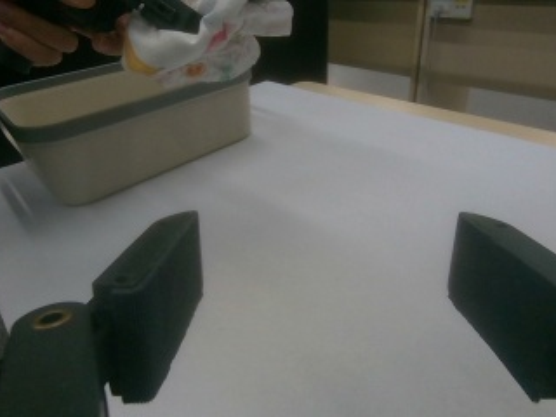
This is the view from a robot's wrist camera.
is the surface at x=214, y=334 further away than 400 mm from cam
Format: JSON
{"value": false}
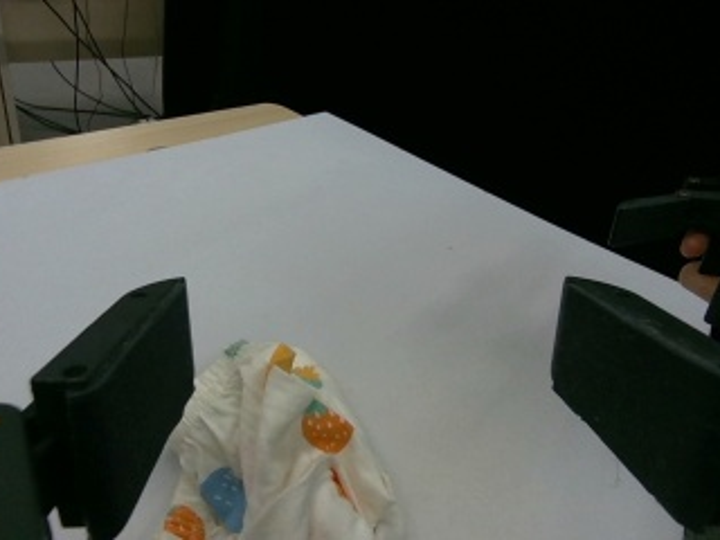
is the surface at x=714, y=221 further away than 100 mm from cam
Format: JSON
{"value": true}
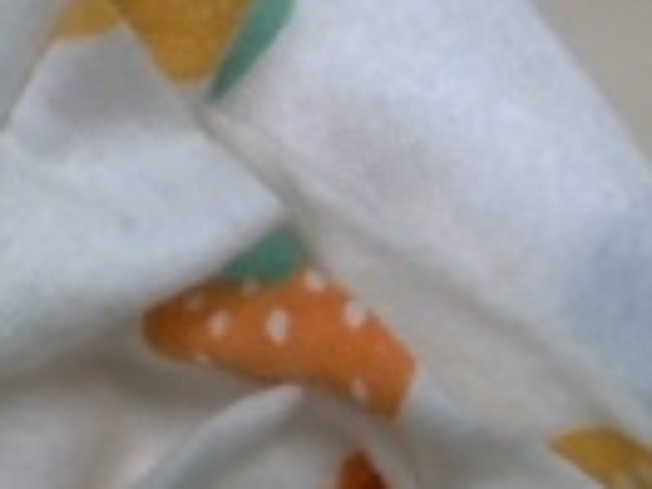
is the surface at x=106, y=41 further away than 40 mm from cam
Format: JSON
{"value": true}
